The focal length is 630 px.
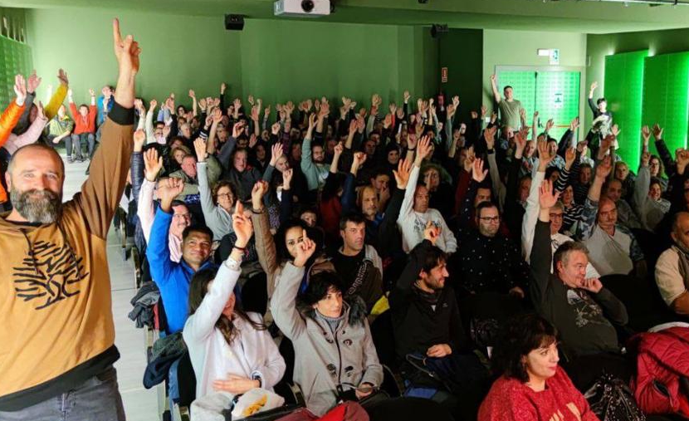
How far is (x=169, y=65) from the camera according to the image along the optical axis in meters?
11.7

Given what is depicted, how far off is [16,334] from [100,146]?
626mm

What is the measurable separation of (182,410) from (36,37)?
33.5ft

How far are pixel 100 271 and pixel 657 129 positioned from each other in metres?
5.89

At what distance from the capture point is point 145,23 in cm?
1148

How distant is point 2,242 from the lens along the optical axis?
1.84 m

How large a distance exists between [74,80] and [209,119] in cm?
567

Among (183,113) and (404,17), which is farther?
(183,113)

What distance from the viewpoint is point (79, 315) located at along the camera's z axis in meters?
1.92

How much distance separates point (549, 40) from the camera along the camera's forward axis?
1138 cm

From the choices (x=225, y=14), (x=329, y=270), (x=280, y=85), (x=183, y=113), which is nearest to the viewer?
(x=329, y=270)

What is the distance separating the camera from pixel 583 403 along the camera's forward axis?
8.11ft

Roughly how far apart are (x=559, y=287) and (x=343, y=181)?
2471 millimetres

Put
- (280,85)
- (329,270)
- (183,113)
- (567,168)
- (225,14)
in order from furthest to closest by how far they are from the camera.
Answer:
(280,85), (183,113), (225,14), (567,168), (329,270)

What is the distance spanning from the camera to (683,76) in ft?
30.8

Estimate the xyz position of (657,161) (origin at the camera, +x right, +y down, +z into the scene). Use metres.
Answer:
(3.03, -0.48, 6.06)

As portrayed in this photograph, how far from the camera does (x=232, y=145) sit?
19.4ft

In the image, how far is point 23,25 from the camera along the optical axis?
10.1m

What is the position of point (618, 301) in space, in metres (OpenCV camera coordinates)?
(1.43, 0.47, 3.25)

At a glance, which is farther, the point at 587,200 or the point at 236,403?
the point at 587,200

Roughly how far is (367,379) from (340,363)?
0.14 m

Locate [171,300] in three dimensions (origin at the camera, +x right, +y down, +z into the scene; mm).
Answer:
(-868, 450, 3167)

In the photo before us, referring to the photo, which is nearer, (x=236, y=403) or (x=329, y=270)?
(x=236, y=403)
